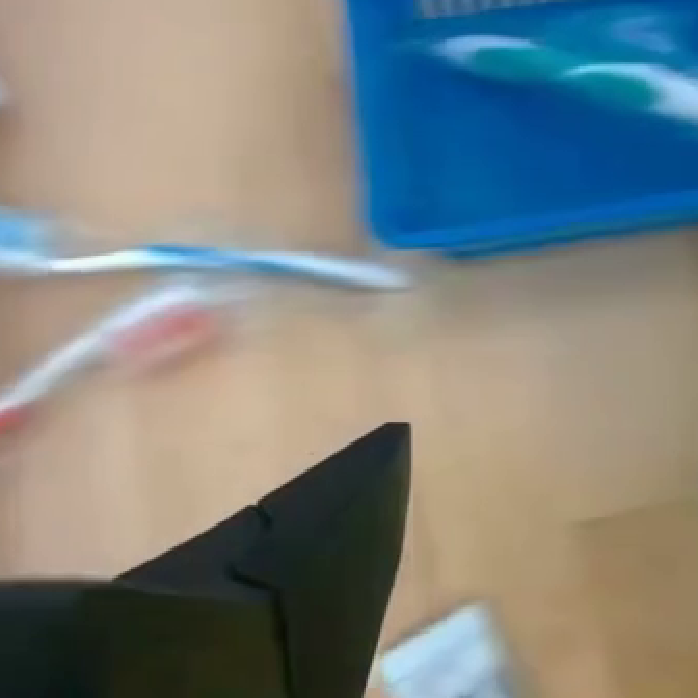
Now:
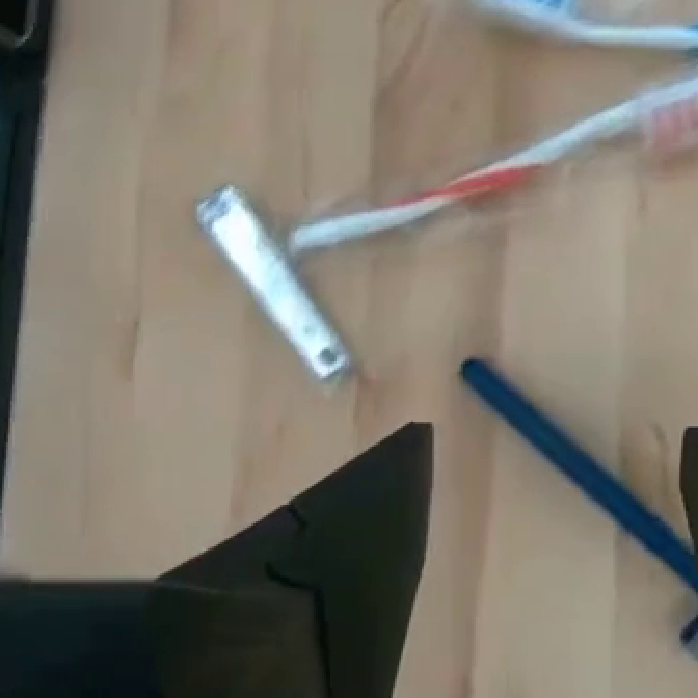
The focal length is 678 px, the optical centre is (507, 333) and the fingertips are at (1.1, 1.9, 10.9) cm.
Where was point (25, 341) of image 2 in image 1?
out of view
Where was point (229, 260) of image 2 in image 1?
out of view
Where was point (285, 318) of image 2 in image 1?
out of view
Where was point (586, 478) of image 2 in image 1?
out of view
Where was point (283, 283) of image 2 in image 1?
out of view
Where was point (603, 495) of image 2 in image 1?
out of view
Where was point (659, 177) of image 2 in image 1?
[154, 385]
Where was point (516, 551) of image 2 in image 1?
out of view
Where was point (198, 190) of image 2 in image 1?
out of view
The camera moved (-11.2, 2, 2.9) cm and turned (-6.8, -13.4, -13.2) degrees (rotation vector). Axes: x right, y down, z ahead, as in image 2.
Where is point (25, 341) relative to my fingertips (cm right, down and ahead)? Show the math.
In image 1: out of view, so can't triangulate
Estimated depth ≈ 26.7 cm
Right of the camera ≈ -19.2 cm
Down from the camera ≈ 0.3 cm
From the fingertips = (right, down, depth) − fingertips = (-19.2, 0.3, 26.7) − (1.1, 1.9, 10.9) = (-20.3, -1.6, 15.8) cm
Between the fingers? no
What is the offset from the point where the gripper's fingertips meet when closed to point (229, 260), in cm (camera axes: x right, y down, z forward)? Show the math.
In image 1: out of view, so can't triangulate
Estimated depth ≈ 25.0 cm
Right of the camera = (x − centre x) × depth ÷ focal length = (229 − 507) × 25.0 ÷ 678 = -10.3 cm
Down from the camera = (y − centre y) × depth ÷ focal length = (260 − 333) × 25.0 ÷ 678 = -2.7 cm
From the fingertips = (right, down, depth) − fingertips = (-10.3, -2.7, 25.0) − (1.1, 1.9, 10.9) = (-11.4, -4.6, 14.1) cm
Between the fingers? no
